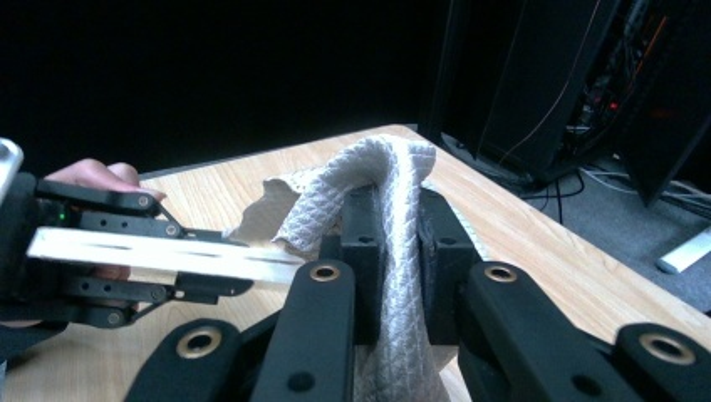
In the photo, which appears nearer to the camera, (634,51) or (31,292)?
(31,292)

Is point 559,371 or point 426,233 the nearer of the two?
point 559,371

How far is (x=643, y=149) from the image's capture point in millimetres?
1556

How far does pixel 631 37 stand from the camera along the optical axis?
1608 mm

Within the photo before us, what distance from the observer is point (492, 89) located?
141.8cm

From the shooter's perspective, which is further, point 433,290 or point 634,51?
point 634,51

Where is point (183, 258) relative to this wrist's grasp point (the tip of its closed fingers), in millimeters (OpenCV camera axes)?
(-82, 19, 43)

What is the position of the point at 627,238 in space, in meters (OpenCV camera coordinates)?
(1.070, 0.151, 1.416)

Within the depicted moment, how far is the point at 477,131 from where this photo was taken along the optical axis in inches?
60.58

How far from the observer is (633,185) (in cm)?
173.4

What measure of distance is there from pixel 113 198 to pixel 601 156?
2.066m

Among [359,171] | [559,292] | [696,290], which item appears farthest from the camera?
[696,290]

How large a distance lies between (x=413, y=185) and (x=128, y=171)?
212mm

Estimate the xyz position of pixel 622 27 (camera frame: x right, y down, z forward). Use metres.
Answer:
(1.177, -0.760, 1.588)

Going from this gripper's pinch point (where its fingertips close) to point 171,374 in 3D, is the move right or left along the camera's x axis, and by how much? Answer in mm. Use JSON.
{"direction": "left", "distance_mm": 34}

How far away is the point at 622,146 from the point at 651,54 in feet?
1.351

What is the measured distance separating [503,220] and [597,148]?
159.5cm

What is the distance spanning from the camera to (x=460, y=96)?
1512 mm

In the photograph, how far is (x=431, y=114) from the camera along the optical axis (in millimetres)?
1478

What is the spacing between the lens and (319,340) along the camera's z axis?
0.177 ft

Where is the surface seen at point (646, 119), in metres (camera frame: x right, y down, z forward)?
(1.277, -0.353, 1.584)

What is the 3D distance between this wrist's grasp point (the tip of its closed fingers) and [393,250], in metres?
0.029

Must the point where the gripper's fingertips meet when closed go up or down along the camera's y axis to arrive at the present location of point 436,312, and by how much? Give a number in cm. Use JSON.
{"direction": "down", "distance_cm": 1.7}

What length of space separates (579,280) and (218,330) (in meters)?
0.454

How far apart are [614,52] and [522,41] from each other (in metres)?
0.687

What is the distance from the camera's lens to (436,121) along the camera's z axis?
1.521m

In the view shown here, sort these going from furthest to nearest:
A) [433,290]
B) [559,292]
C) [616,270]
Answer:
[616,270]
[559,292]
[433,290]
